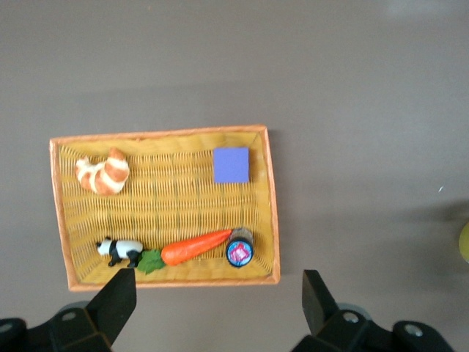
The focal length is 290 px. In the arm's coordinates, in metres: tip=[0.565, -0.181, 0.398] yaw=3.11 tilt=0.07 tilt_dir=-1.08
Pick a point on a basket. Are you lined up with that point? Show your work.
Basket: at (170, 202)
Going straight down, the gripper lands at: (238, 204)
Gap right in the picture ≈ -0.135 m
Gap up in the picture ≈ 0.007 m
Picture right, in the arm's axes = (cos(yaw), sin(yaw)) = (cos(3.11), sin(3.11)) = (-1.000, 0.032)
Picture up, in the arm's axes = (-sin(yaw), cos(yaw)) = (-0.032, -1.000)
Move = gap right * picture right + gap up * picture up = -0.135 * (-1.000, 0.032) + 0.007 * (-0.032, -1.000) = (0.135, -0.011) m
Goal = tip + move = (0.565, -0.181) + (0.135, -0.011) = (0.700, -0.192) m
Distance to move = sqrt(0.135^2 + (-0.011)^2) = 0.135 m
Lined up (within 0.02 m)? 0.135 >= 0.02, so no
